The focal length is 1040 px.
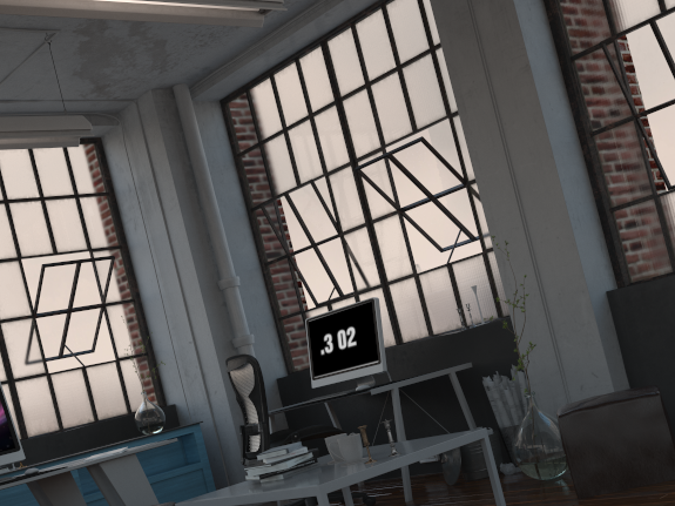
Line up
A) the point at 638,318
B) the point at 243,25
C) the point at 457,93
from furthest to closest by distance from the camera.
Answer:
1. the point at 457,93
2. the point at 638,318
3. the point at 243,25

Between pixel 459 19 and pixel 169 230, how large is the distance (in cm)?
292

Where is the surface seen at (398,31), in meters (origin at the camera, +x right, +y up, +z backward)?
(0.40, 1.46, -7.09)

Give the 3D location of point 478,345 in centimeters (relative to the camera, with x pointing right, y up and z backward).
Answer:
(90, -59, -666)

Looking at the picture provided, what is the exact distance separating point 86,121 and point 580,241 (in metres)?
2.99

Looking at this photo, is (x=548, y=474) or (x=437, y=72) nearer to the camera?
(x=548, y=474)

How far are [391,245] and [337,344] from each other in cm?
91

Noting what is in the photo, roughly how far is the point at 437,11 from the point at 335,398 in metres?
2.41

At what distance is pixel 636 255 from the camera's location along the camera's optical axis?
5.98 m

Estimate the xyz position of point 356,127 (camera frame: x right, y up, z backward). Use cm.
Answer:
(13, 88, -746)

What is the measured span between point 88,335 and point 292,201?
2.03 metres

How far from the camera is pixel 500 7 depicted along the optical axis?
6.10 meters

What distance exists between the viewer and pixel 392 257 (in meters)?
7.33

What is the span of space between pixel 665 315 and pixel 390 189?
2.13 metres

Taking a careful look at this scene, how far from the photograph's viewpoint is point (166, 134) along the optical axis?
802cm

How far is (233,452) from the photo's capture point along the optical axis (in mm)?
7788

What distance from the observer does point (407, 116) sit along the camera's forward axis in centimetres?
710

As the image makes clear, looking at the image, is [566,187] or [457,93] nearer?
[566,187]

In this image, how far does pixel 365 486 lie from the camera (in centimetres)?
723

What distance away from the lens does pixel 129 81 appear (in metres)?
7.72

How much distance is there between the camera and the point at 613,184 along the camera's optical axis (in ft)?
19.8

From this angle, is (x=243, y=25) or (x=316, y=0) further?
(x=316, y=0)

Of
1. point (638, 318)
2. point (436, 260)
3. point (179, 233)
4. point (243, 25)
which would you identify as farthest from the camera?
point (436, 260)
